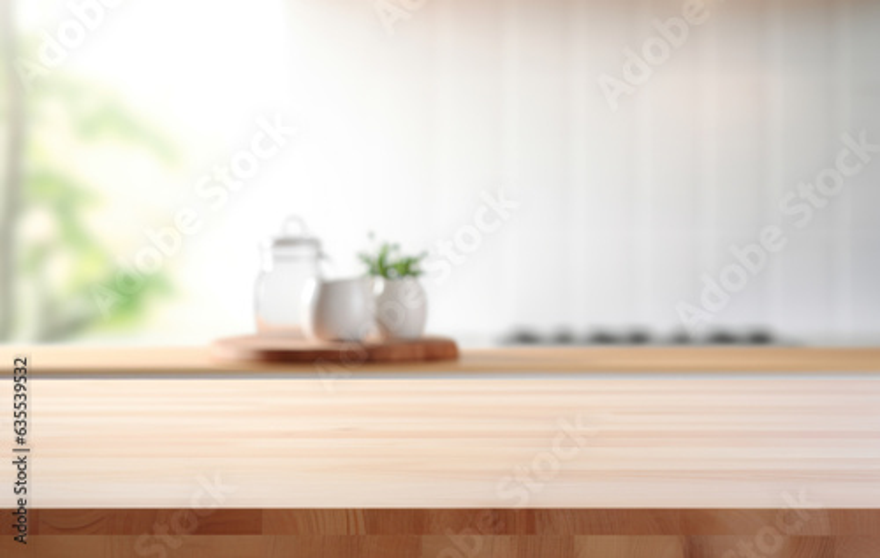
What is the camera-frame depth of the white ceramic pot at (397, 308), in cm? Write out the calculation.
Edge pixels: (401, 278), (401, 340)
True size across the line of sight ~ 11.0 cm
Size in the image = 340 - 278 = 62 px
Focal length ~ 1060 px
Distance from the camera = focal length * true size / size in the image = 1060 * 11.0 / 62 = 188.1 cm
